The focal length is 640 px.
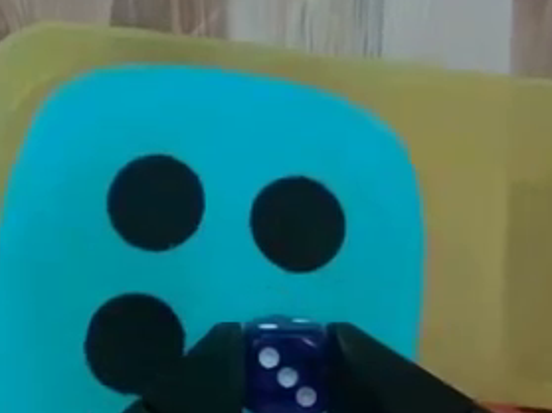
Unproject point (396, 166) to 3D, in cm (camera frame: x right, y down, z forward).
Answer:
(2.2, -0.7, 12.4)

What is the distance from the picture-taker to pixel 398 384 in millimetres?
80

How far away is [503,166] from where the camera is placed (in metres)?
0.215

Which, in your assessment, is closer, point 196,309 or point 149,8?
point 196,309

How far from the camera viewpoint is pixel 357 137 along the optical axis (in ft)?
0.402

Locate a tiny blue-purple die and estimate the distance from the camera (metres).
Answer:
(285, 370), 0.105 metres

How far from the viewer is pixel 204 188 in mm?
115

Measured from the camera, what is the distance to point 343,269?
11.6 centimetres

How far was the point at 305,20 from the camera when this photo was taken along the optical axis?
21.2cm

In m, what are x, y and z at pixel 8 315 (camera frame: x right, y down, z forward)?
(-0.047, 0.019, 0.108)

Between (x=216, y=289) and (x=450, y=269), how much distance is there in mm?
114

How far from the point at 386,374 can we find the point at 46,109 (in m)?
0.079

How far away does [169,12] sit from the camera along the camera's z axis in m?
0.205

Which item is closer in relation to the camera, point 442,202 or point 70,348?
point 70,348

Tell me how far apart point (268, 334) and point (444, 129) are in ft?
0.424

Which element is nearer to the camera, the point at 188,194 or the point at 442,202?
the point at 188,194

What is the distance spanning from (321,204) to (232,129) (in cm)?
2.1

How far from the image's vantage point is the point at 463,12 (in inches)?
8.74
